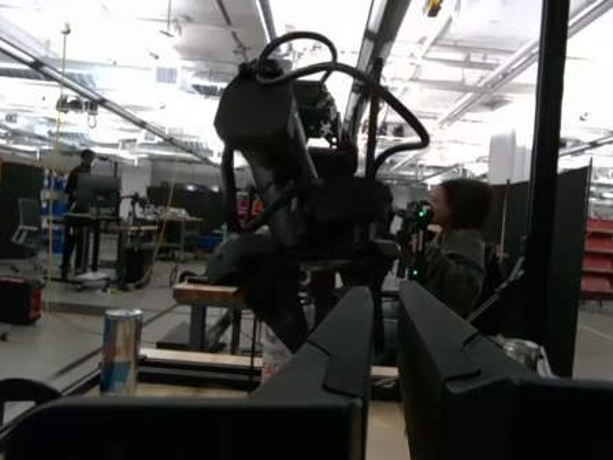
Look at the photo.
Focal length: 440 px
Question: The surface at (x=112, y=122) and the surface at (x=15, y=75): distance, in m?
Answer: 1.104 m

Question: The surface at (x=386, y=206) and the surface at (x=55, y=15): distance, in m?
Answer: 5.049 m

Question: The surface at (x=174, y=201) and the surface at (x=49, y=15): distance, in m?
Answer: 2.296 m

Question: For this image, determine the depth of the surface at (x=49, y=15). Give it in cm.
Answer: 431.3 cm

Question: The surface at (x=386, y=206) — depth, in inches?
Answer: 14.4 in

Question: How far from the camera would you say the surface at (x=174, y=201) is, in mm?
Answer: 5674 mm

